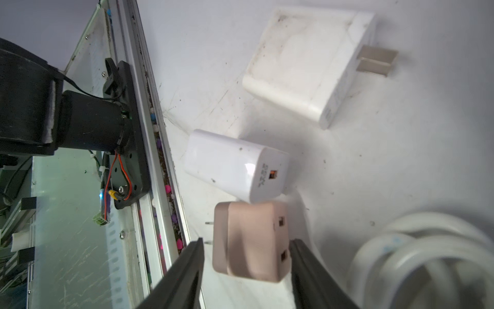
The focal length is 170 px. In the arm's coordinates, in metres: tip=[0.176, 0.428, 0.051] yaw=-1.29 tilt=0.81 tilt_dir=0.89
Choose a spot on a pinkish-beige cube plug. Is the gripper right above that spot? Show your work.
Pinkish-beige cube plug: pixel (254, 240)
Going straight down, the gripper lands at: (251, 245)
Error right in the image ≈ 0.002 m
Error up in the image ≈ 0.003 m
Image right, in the arm's axes = (cos(yaw), sin(yaw)) = (cos(-1.29), sin(-1.29)) = (0.277, -0.961)
Image up, in the arm's axes = (-sin(yaw), cos(yaw)) = (0.961, 0.277)
Move = error right * image right + error up * image up = 0.002 * (0.277, -0.961) + 0.003 * (0.961, 0.277) = (0.003, -0.001) m
Goal = tip + move = (0.176, 0.428) + (0.003, -0.001) = (0.179, 0.427) m
Length of the move = sqrt(0.003^2 + (-0.001)^2) = 0.003 m
Lined up (within 0.02 m)? 0.003 < 0.02, so yes
